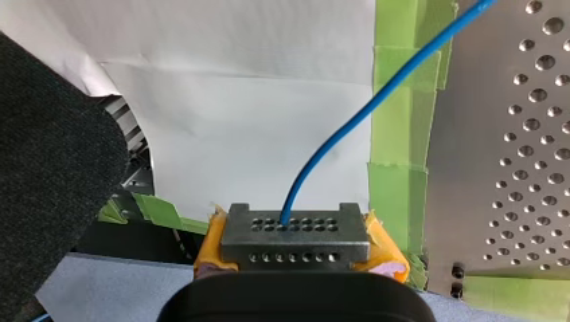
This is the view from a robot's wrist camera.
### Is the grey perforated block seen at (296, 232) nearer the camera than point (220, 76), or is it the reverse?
the grey perforated block seen at (296, 232)

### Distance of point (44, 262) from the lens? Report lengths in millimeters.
355 millimeters

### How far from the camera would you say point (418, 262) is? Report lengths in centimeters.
36.0 centimeters

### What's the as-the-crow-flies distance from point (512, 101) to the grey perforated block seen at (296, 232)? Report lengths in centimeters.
19.1 centimeters

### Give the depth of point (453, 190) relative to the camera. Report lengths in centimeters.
29.7 centimeters

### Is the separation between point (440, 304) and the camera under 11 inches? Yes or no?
no

